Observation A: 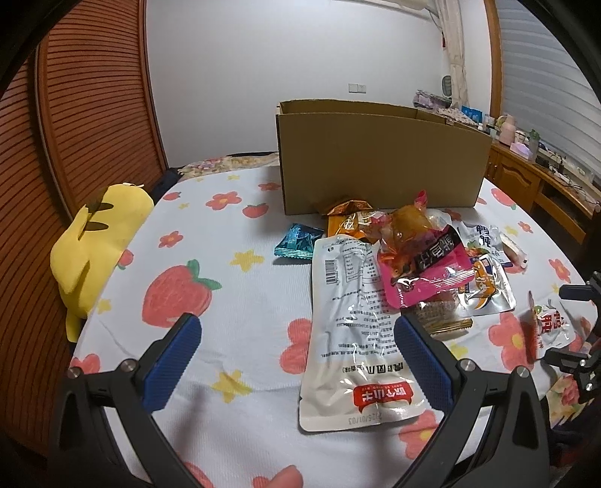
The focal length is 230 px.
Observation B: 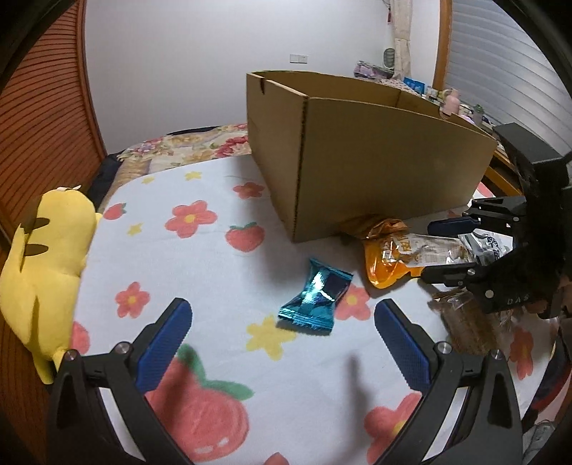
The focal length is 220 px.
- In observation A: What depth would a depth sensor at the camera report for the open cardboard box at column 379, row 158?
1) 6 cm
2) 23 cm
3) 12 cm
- 2
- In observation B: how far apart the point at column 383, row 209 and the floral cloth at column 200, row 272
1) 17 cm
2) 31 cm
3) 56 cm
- 1
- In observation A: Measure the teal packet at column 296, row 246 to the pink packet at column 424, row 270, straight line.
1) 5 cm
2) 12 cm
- 2
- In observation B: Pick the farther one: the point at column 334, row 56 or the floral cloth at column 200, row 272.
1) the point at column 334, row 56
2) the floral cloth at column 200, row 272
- 1
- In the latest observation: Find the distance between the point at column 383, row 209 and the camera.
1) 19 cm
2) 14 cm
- 1
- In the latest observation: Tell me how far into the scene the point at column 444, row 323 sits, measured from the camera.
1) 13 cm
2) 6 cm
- 1
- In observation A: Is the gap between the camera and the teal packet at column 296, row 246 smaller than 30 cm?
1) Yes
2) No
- 1
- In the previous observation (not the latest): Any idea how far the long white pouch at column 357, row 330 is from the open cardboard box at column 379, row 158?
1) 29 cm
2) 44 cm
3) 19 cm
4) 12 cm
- 3
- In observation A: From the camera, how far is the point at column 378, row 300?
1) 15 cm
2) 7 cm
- 1
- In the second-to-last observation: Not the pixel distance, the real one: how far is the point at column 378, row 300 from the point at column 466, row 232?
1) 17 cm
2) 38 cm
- 1
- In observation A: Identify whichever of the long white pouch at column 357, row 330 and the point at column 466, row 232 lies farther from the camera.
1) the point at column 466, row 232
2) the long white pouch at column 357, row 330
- 1
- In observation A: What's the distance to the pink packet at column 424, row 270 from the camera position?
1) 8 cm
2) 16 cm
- 2
